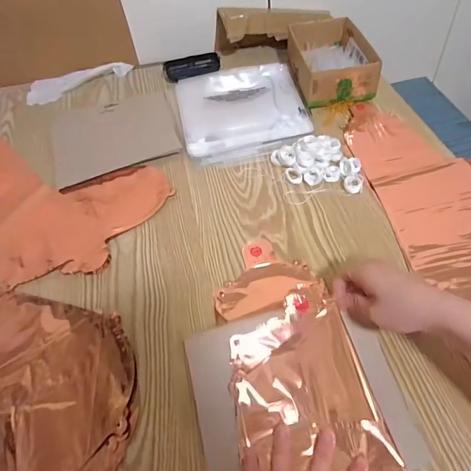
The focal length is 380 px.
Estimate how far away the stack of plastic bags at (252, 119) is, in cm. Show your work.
Endpoints: (181, 126), (300, 95)
True span: about 21.4 cm
Apparent span = sqrt((300 - 181)^2 + (126 - 95)^2) = 123 px
Distance from the camera = focal length * true span / apparent span = 380 * 21.4 / 123 = 66.1 cm
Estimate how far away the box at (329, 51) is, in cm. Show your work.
Endpoints: (288, 62), (382, 62)
True span: about 17.1 cm
Apparent span = 382 - 288 = 94 px
Distance from the camera = focal length * true span / apparent span = 380 * 17.1 / 94 = 69.1 cm
